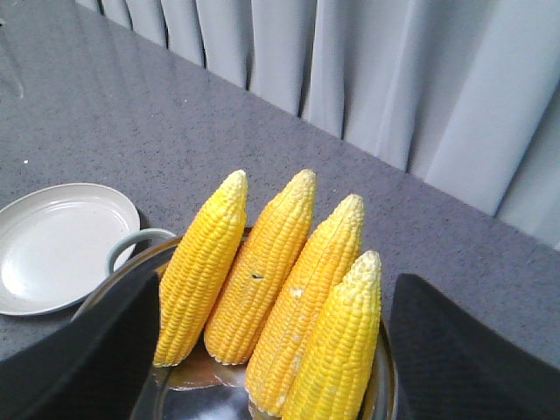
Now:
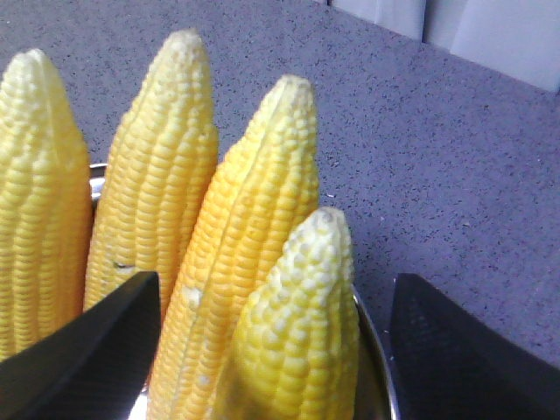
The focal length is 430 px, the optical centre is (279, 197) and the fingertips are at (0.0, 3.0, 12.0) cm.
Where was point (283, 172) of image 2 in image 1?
[348, 236]
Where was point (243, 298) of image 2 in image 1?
[324, 294]
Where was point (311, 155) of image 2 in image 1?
[360, 230]
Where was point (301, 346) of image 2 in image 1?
[360, 305]
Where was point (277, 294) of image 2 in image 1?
[350, 283]
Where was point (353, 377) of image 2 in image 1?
[377, 327]
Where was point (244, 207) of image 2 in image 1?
[330, 250]
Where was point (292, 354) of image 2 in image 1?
[356, 308]
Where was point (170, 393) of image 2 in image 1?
[275, 347]
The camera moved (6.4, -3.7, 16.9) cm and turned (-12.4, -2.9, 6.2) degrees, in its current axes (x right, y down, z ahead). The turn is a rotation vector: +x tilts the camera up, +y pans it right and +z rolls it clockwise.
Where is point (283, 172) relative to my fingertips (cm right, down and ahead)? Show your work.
In image 1: (348, 236)
Lens distortion: small
With the camera's turn undone = (348, 236) rotated by (12.4, 2.9, -6.2) degrees = (370, 134)
Shift in x = 370 - 283 = 87 px
Pixels from centre = 370 - 279 = 91 px
Depth = (focal length · move right - pixels from centre · move ahead) / shift = (430 · 6.4 - 91 · 16.9) / 87 = (2752 - 1537.9) / 87 = 1214.1 / 87 = 14.0 cm
Right of the camera = (x - centre x) · depth / focal length = (283 - 279) · 14.0 / 430 = 0.1 cm
Down from the camera = (y - centre y) · depth / focal length = (172 - 197) · 14.0 / 430 = -0.8 cm
From the fingertips = (right, down, depth) - fingertips = (0.1, -0.8, 14.0) - (0.0, 3.0, 12.0) = (0.1, -3.8, 2.0) cm
If I closed now, would that point be between the fingertips? no
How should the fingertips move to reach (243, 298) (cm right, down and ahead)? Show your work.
In image 1: (324, 294)
Lens distortion: small
With the camera's turn undone = (324, 294) rotated by (12.4, 2.9, -6.2) degrees = (350, 193)
Shift in x = 350 - 243 = 107 px
Pixels from centre = 350 - 279 = 71 px
Depth = (focal length · move right - pixels from centre · move ahead) / shift = (430 · 6.4 - 71 · 16.9) / 107 = (2752 - 1199.9) / 107 = 1552.1 / 107 = 14.5 cm
Right of the camera = (x - centre x) · depth / focal length = (243 - 279) · 14.5 / 430 = -1.2 cm
Down from the camera = (y - centre y) · depth / focal length = (298 - 197) · 14.5 / 430 = 3.4 cm
From the fingertips = (right, down, depth) - fingertips = (-1.2, 3.4, 14.5) - (0.0, 3.0, 12.0) = (-1.2, 0.4, 2.5) cm
If I closed now, would that point be between the fingertips? no
